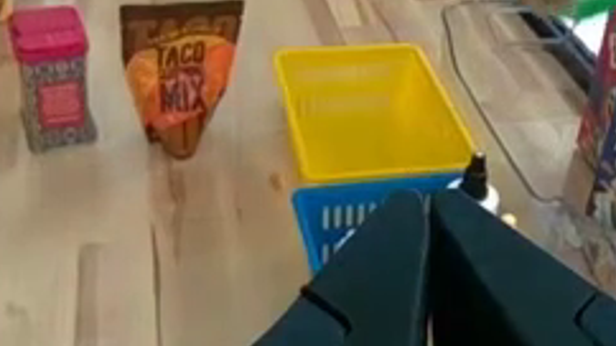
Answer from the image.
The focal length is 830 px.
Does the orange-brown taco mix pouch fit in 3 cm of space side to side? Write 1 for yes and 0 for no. 0
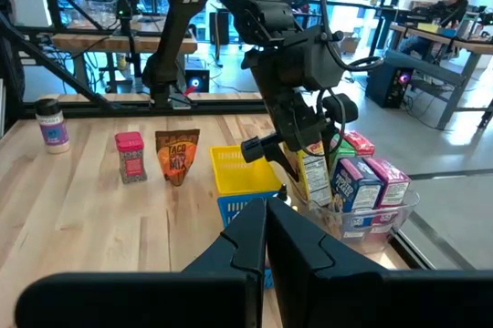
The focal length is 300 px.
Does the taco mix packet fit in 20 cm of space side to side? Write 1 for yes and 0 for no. 1
